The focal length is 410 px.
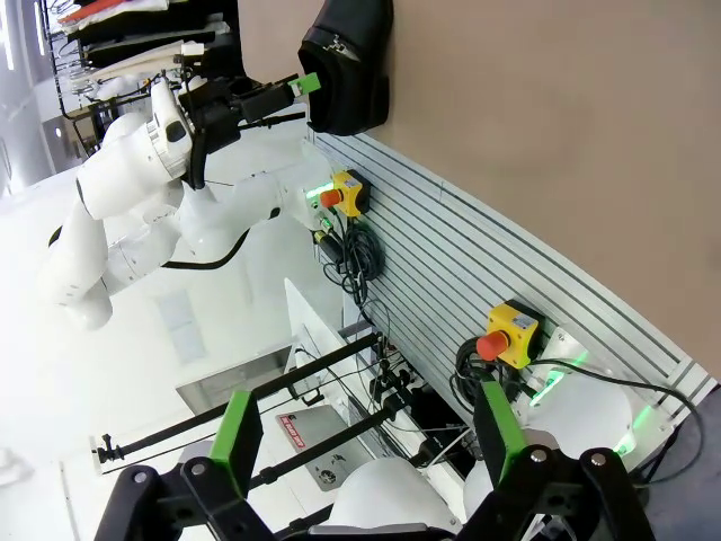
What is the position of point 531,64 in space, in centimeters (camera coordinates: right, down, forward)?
(15.4, -19.4, 31.2)

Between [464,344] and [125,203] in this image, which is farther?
[464,344]

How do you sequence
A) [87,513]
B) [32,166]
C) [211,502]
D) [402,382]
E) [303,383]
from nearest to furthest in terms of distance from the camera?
[211,502], [402,382], [303,383], [87,513], [32,166]

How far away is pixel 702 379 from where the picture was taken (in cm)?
36.4

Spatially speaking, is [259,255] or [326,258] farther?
[259,255]

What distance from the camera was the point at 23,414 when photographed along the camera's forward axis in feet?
4.760

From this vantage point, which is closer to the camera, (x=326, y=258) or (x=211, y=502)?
(x=211, y=502)

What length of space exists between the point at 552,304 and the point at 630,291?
0.256 m

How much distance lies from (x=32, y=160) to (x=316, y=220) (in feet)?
15.748

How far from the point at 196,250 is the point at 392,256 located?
44.2 centimetres

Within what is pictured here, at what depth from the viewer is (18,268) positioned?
124.7cm

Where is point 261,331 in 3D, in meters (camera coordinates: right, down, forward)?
(-0.502, 0.269, 2.040)

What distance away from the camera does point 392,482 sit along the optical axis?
1.298 ft

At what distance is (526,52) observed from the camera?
0.309 m

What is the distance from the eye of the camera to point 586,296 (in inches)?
19.75

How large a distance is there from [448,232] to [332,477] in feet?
2.832

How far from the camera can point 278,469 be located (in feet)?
2.765

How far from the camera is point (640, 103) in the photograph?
240 mm

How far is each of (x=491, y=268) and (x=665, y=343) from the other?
31.2 cm

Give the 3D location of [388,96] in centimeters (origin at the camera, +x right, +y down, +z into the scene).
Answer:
(3.7, -24.1, 50.3)

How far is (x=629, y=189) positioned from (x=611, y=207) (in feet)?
0.085

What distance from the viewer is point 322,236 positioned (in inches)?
45.33

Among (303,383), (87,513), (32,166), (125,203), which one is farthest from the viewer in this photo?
(32,166)
